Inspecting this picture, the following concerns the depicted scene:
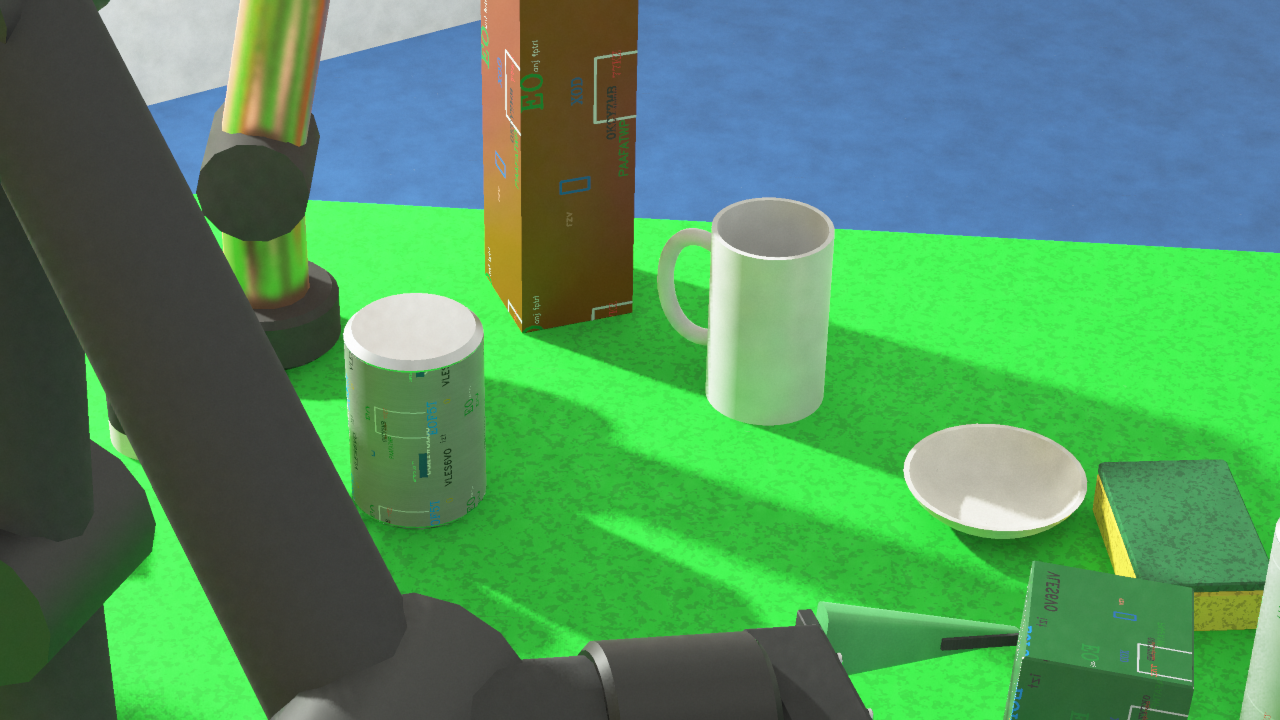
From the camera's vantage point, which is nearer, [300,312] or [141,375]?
[141,375]

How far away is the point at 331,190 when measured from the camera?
3638mm

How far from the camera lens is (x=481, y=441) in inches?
56.10

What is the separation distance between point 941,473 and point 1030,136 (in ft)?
7.873

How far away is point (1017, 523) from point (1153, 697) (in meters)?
0.537

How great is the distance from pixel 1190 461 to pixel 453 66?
2.629 metres

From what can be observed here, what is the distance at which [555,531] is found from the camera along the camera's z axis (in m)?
1.431

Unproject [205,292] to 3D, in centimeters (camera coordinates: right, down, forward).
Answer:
(-14.9, -2.3, 90.2)

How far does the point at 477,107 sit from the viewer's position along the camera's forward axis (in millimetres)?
3848

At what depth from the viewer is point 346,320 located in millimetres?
1604

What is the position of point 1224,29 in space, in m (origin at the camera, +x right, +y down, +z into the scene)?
(0.910, -0.515, 4.108)

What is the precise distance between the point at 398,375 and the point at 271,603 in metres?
0.508

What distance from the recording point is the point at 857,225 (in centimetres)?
358.4

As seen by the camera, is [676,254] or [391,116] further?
[391,116]

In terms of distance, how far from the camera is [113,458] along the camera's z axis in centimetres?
112.7

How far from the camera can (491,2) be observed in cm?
152.5

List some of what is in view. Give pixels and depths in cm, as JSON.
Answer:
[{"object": "can", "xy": [416, 410], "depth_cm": 138.2}, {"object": "mug", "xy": [760, 307], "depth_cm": 147.5}]

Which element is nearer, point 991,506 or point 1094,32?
point 991,506
